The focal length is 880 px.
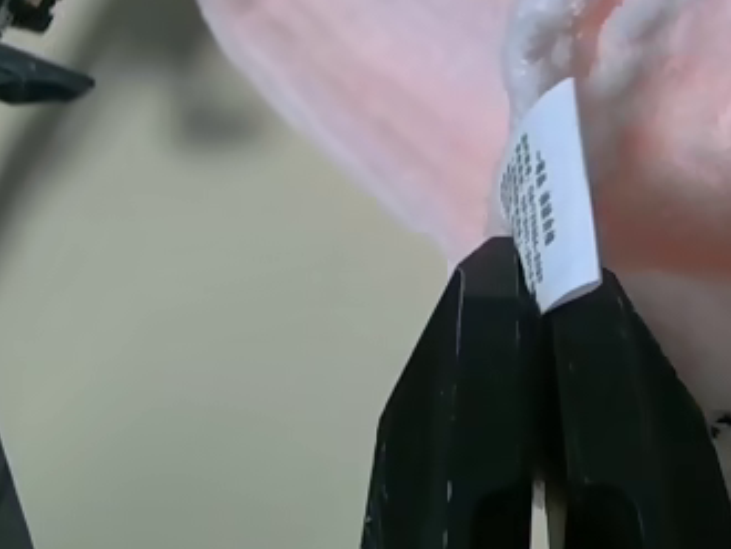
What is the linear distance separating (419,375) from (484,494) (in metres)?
0.022

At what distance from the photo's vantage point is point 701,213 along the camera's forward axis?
0.166m

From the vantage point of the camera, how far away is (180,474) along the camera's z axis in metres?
0.293

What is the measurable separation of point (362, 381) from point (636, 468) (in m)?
0.175

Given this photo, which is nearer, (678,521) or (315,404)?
(678,521)

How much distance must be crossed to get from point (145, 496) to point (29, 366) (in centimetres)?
11.0

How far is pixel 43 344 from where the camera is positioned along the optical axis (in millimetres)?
380

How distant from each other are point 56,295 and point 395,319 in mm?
195

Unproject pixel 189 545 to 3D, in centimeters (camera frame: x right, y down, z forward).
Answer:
(-5.3, 8.2, 27.9)

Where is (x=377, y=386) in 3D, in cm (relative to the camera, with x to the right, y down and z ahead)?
(0.4, 3.1, 25.0)

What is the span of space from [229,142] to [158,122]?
5.9 centimetres

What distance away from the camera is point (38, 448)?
0.354m

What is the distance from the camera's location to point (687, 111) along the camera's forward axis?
17.2cm

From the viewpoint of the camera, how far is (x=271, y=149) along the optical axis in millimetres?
323

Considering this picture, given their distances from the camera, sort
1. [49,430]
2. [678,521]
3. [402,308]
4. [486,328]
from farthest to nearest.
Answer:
[49,430], [402,308], [486,328], [678,521]

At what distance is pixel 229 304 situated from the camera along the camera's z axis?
1.006ft

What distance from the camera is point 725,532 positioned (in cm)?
7.8

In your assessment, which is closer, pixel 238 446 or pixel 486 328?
pixel 486 328

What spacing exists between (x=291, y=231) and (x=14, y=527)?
73.89 inches

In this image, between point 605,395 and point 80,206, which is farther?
point 80,206

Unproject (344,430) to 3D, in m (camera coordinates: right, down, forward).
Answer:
(-0.006, 0.044, 0.253)

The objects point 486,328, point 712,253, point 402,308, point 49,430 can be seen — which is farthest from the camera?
point 49,430

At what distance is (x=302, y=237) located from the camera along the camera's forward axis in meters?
0.294
